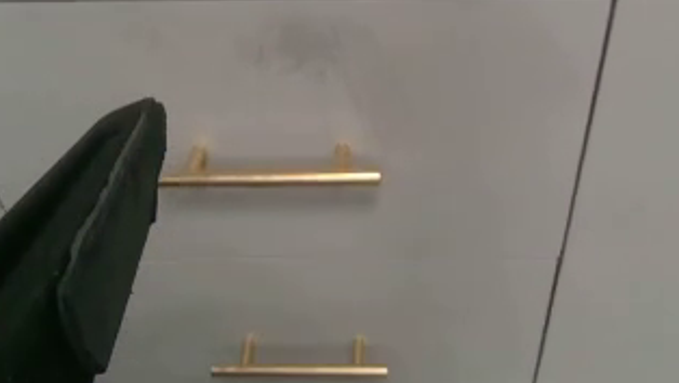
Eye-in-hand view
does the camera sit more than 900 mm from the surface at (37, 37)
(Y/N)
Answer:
N.
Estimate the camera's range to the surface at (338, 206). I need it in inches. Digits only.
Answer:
21
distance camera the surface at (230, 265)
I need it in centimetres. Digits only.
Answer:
60
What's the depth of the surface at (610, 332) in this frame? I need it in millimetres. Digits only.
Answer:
670
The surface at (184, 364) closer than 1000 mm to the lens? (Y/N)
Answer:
Y.
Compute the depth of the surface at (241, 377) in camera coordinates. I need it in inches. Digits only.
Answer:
27
